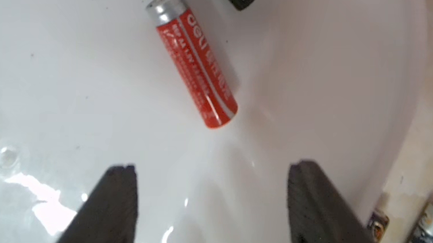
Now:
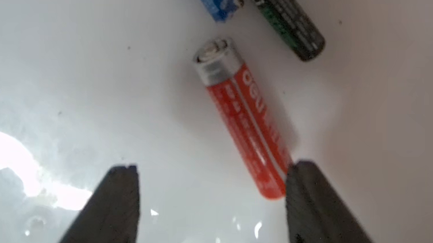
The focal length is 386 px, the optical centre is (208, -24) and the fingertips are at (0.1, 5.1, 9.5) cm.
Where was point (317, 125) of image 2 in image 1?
[254, 66]
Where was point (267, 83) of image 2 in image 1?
[209, 28]
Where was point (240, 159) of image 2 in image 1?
[186, 91]
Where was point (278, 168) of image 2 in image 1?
[219, 100]
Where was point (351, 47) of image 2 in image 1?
[279, 0]
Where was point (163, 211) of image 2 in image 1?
[123, 144]
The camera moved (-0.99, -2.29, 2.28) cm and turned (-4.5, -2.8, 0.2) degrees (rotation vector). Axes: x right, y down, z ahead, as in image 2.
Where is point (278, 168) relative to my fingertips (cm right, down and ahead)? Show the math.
Match in image 1: (219, 100)
Lens distortion: small
Without the rotation = (219, 100) rotated by (4.5, 2.8, -0.2) degrees = (238, 68)
Disparity in y = 68 − 168 = -100 px
Pixels from centre = 68 − (-24) = 92 px
Depth = (focal length × move down − pixels from centre × move ahead) ÷ disparity = (386 × (-2.29) − 92 × 2.28) ÷ (-100) = (-883.94 − 209.76) ÷ (-100) = -1093.7 ÷ (-100) = 10.9 cm
Right of the camera ≈ 2.0 cm
Down from the camera ≈ 5.1 cm
Offset = (right, down, depth) − fingertips = (2.0, 5.1, 10.9) − (0.1, 5.1, 9.5) = (1.9, 0.0, 1.4) cm
Between the fingers? maybe
